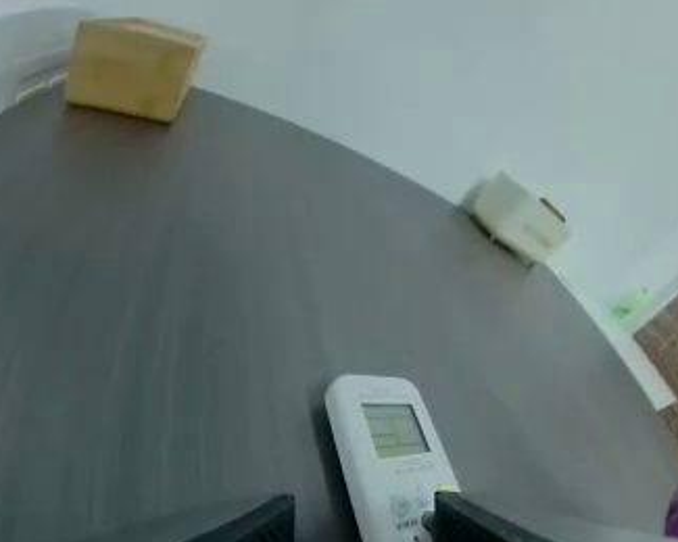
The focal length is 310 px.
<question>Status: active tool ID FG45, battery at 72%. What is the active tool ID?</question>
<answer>FG45</answer>
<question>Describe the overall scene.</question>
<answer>A white remote control with a small screen lies on a dark grey surface near the gripper. Farther back there is a brown box on the left and a whitish box-shaped object on the right. A pale wall runs behind them.</answer>
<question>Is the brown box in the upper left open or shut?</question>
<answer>The brown box looks shut.</answer>
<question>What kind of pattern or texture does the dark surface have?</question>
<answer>It has faint streaks, like a subtle wood grain.</answer>
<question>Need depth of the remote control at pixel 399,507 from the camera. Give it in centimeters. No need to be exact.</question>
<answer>9</answer>
